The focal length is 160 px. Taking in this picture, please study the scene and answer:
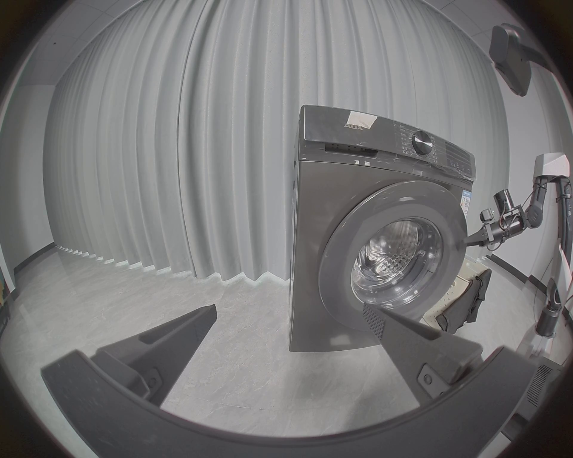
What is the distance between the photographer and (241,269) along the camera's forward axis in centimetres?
105.3

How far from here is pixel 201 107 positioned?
66.9 cm

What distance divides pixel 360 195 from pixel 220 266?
3.121 ft

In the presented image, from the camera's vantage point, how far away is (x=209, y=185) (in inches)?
31.55

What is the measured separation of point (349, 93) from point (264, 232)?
3.141 ft

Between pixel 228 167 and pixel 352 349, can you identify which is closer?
pixel 352 349

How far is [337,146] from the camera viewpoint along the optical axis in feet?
0.952

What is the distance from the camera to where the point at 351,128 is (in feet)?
0.902

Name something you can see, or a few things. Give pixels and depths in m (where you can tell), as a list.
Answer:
- machine (334, 250): 0.342 m
- basket (454, 292)
- dark garment (472, 301)

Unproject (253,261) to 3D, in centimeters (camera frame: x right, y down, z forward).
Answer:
(-20.5, 21.1, 97.0)

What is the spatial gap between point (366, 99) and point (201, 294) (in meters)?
1.537

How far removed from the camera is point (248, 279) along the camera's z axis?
1.034 m

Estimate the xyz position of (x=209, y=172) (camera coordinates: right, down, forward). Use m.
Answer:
(-0.424, -0.312, 0.778)

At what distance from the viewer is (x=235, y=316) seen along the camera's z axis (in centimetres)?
73.2

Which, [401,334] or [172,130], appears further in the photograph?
[172,130]

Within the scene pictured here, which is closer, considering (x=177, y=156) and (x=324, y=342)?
(x=324, y=342)

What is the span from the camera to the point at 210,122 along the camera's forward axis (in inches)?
26.94

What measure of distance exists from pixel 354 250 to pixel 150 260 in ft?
4.643
